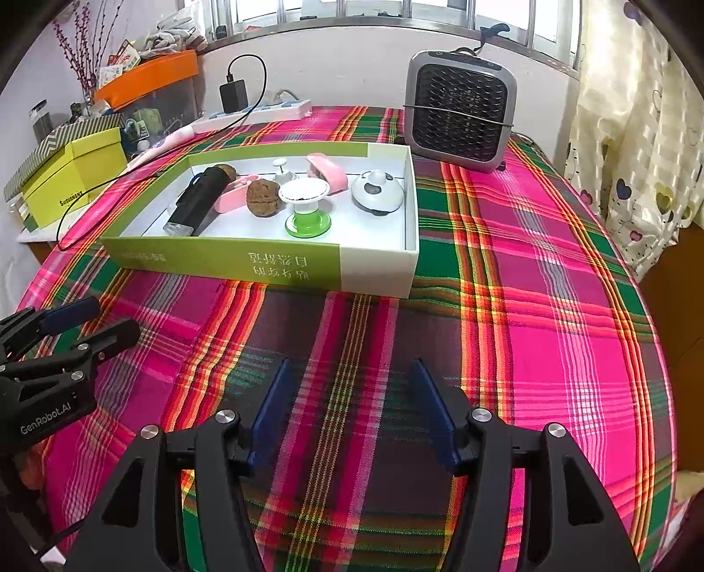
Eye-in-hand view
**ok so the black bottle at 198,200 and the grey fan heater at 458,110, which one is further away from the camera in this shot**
the grey fan heater

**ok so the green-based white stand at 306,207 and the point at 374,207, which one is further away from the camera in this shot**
the point at 374,207

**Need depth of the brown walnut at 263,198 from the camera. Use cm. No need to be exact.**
around 18 centimeters

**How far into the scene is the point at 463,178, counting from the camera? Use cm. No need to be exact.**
around 25 centimeters

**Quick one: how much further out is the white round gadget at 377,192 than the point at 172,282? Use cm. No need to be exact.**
around 3 centimeters

